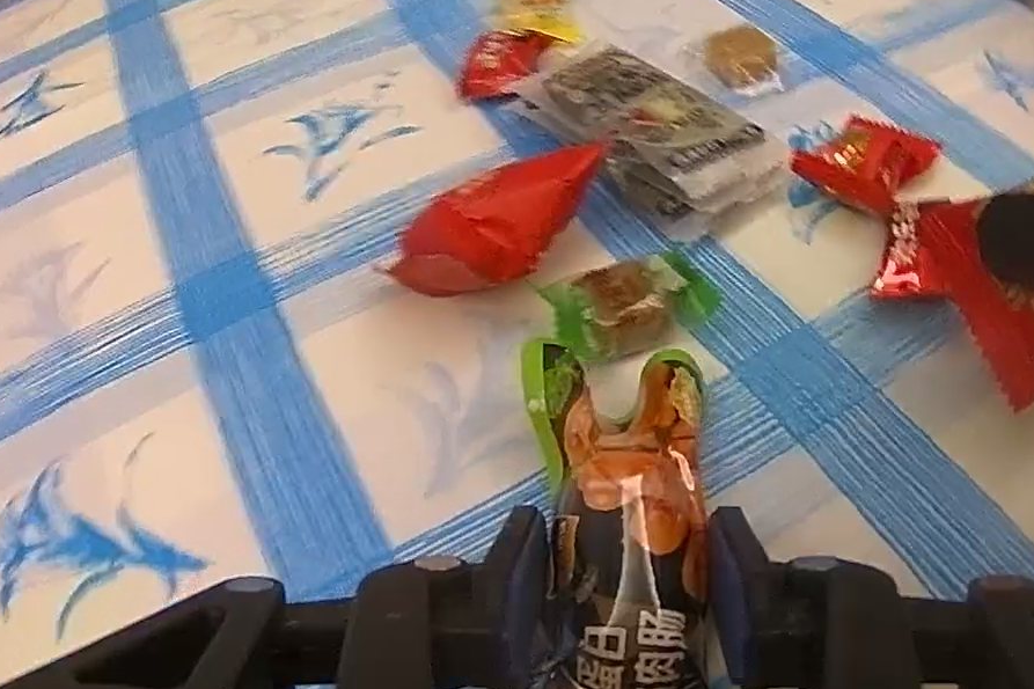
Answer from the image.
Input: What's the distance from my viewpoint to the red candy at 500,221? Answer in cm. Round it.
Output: 21 cm or so.
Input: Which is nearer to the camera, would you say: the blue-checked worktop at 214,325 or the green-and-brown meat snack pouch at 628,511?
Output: The nearer one is the green-and-brown meat snack pouch.
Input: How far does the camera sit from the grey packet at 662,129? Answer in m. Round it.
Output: It's about 0.24 m away.
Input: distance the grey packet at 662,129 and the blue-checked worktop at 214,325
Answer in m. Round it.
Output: Estimated: 0.14 m.
